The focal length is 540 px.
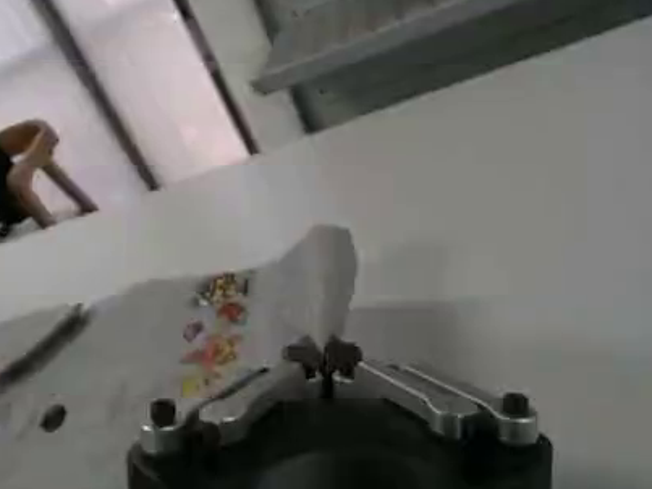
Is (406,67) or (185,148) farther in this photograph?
(185,148)

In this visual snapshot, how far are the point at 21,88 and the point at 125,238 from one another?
5.418ft

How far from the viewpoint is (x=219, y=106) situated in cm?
173.6

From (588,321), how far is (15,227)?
1885mm

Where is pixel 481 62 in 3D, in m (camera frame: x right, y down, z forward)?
(0.381, -0.447, 1.324)

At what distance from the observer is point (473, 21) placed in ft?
4.155

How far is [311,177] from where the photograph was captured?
0.439 m

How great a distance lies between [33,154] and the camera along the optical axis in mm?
1425

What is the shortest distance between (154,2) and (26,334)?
1.474 metres

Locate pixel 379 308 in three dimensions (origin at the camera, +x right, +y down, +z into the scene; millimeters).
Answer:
(27, 33, 278)

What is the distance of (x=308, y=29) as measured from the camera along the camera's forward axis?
1.189m

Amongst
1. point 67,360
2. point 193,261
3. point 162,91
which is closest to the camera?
point 67,360

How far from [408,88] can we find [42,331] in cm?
119.4

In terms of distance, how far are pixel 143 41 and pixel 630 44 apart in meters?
1.547

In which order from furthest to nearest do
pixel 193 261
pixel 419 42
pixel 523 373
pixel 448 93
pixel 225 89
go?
1. pixel 419 42
2. pixel 225 89
3. pixel 448 93
4. pixel 193 261
5. pixel 523 373

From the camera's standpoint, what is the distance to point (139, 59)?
1674mm

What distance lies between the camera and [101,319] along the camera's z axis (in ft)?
1.158

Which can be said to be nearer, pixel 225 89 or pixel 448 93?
pixel 448 93

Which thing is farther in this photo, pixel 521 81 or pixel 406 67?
pixel 406 67

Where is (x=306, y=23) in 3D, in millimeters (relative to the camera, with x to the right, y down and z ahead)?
(-46, -512, 1237)

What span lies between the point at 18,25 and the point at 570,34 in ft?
5.325

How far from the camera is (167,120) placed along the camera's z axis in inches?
70.35

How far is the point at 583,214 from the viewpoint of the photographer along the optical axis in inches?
10.86
